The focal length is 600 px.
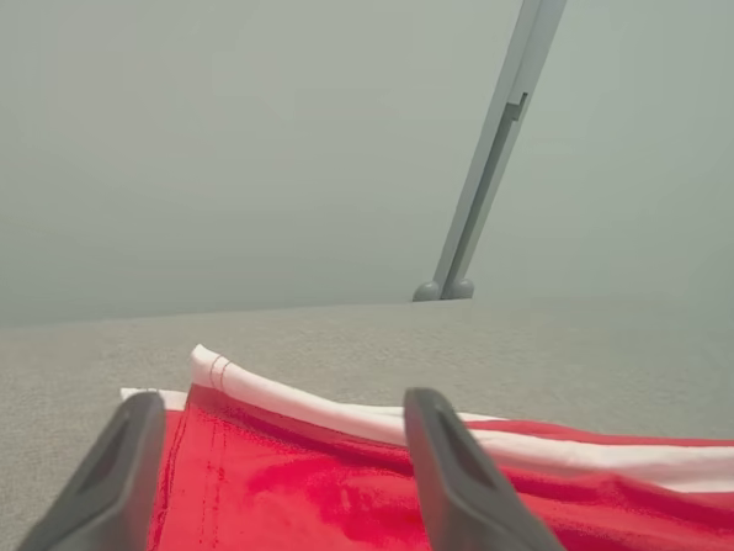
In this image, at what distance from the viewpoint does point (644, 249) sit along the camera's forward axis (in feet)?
3.648

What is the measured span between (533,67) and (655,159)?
12.54 inches

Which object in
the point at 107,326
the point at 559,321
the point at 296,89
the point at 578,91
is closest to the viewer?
the point at 107,326

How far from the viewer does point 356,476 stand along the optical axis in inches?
9.55

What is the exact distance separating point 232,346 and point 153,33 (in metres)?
0.345

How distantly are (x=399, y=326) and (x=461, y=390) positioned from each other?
0.095 meters

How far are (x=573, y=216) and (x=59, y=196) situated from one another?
729 millimetres

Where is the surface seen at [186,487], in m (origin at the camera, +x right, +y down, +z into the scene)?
(-0.065, 0.076, 0.205)

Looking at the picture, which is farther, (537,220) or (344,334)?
(537,220)

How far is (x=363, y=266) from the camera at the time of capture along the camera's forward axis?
32.50 inches

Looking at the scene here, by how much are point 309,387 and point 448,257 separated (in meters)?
0.581

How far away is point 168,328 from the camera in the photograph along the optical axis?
37.3 centimetres

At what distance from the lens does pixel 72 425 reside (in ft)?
0.855

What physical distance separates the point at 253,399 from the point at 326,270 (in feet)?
1.803

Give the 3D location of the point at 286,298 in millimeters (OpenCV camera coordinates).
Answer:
(-105, 31, 780)

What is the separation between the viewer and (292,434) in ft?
0.823

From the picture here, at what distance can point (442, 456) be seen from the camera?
0.086 metres

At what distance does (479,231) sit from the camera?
35.27 inches

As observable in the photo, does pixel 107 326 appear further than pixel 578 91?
No

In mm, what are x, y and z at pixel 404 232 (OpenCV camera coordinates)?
(47, -54, 837)

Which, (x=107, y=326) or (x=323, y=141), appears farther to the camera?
(x=323, y=141)

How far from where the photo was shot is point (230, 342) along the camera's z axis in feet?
1.233

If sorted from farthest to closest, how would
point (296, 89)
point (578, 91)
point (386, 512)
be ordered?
1. point (578, 91)
2. point (296, 89)
3. point (386, 512)
